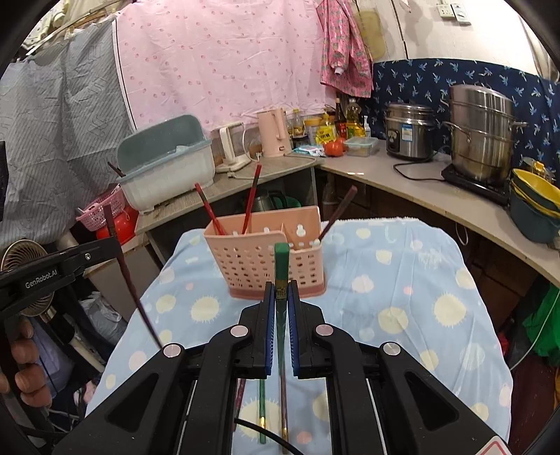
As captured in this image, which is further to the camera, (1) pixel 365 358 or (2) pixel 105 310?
(2) pixel 105 310

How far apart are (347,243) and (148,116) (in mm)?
1012

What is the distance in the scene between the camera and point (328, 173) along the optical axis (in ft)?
3.40

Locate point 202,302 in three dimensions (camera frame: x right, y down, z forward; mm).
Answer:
(-163, 138, 409)

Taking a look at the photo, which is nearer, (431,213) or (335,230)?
(335,230)

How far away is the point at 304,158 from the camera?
3.122 ft

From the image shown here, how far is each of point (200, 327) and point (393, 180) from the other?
731 millimetres

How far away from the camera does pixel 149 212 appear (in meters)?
0.75

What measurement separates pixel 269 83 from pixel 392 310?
120.2cm

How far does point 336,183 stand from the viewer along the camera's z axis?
1.05 metres

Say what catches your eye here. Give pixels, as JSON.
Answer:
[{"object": "green chopstick", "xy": [281, 266]}]

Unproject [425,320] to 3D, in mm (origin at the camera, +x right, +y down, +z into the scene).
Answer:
(233, 138, 277)

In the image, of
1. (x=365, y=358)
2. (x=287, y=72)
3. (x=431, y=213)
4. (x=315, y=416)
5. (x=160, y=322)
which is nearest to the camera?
(x=365, y=358)

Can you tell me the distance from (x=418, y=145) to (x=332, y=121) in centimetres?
49.7

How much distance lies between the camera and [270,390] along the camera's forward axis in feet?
0.81

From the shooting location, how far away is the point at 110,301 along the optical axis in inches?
28.32

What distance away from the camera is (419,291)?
12.75 inches

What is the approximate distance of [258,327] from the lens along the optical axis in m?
0.08
